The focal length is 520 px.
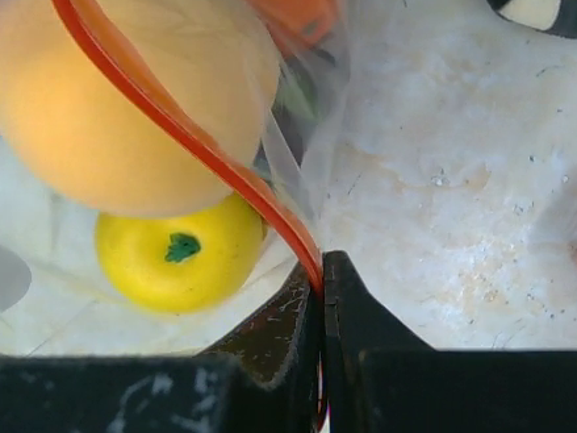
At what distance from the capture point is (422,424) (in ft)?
0.103

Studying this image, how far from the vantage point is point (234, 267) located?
10.34 inches

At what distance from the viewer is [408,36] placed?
0.326 meters

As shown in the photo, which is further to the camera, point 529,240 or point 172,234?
point 529,240

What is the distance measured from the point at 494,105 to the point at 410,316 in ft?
0.508

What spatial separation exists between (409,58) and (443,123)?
48 mm

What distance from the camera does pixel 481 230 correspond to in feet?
1.115

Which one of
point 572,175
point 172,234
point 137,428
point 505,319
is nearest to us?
point 137,428

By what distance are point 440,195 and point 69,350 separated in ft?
0.983

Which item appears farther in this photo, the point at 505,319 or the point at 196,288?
the point at 505,319

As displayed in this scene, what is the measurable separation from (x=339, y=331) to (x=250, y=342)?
0.049 feet

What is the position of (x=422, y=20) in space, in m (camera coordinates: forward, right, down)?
(0.322, 0.087, -0.128)

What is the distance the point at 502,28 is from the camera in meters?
0.314

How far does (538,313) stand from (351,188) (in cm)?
15.5

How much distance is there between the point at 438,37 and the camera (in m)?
0.322

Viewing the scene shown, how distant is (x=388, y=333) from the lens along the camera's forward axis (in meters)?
0.084

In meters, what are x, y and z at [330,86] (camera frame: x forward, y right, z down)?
(0.335, 0.028, -0.086)

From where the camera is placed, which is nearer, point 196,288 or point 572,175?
point 196,288

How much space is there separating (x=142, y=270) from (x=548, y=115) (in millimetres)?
264

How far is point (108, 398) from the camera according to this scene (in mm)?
34

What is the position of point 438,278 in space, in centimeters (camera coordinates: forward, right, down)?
(35.1, 10.4, 4.3)

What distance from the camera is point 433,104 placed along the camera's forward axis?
331mm

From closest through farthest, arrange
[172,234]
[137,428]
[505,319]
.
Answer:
[137,428] → [172,234] → [505,319]
